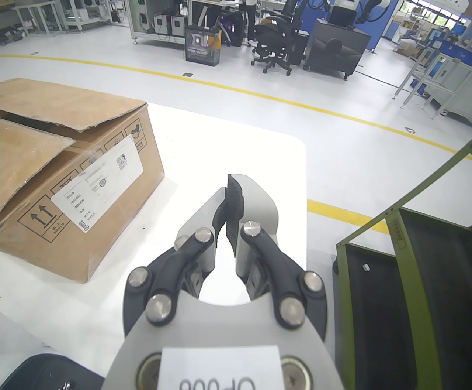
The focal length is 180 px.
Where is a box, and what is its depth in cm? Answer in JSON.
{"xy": [81, 163], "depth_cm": 19.2}
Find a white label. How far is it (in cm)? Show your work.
Pixel: (97, 187)
Edge pixels: (67, 216), (136, 148)
Size in the image = √((136 − 67)² + (216 − 148)²) = 97 px
True size ≈ 12.3 cm
Distance from the camera = focal length × true size / size in the image = 180 × 12.3 / 97 = 22.8 cm
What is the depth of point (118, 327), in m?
0.228
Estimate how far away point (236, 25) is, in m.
3.287
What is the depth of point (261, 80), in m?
2.415
